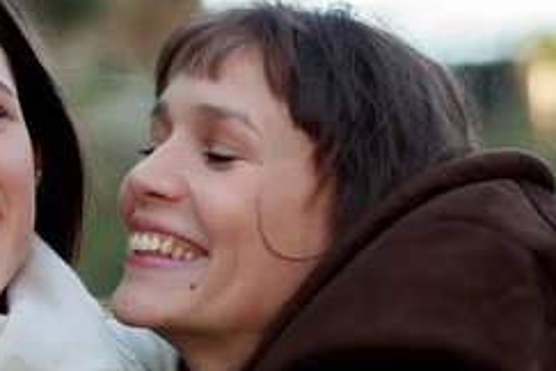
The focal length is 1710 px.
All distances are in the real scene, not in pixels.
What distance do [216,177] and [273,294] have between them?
201 mm

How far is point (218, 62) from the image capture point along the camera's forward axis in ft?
8.88

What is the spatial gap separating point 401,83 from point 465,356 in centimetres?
63

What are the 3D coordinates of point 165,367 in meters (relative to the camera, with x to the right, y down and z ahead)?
(-0.20, 0.32, 3.04)

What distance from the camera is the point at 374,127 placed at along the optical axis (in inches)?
104

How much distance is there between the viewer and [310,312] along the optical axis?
2.36 metres

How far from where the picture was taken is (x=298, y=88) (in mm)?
2649

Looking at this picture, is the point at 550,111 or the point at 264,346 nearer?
the point at 264,346

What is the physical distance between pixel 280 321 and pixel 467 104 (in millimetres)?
589

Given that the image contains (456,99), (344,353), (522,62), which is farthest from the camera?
(522,62)

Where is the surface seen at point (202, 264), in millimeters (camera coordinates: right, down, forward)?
(-117, 122, 2648)

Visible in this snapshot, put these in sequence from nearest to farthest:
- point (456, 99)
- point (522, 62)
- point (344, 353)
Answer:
point (344, 353)
point (456, 99)
point (522, 62)

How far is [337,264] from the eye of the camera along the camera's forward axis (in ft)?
7.94

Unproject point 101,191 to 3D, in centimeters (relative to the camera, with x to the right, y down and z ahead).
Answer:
(-34, 1, 331)

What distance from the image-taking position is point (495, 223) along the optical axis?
2.33 metres

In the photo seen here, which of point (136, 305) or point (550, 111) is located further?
point (550, 111)

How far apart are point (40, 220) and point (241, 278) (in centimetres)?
68

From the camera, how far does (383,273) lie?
2.31 metres

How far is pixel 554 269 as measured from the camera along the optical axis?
2.36m

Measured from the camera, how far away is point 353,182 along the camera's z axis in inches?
104

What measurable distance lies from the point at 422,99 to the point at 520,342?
0.58 meters

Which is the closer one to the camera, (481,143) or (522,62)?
(481,143)

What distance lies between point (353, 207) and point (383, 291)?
1.16ft
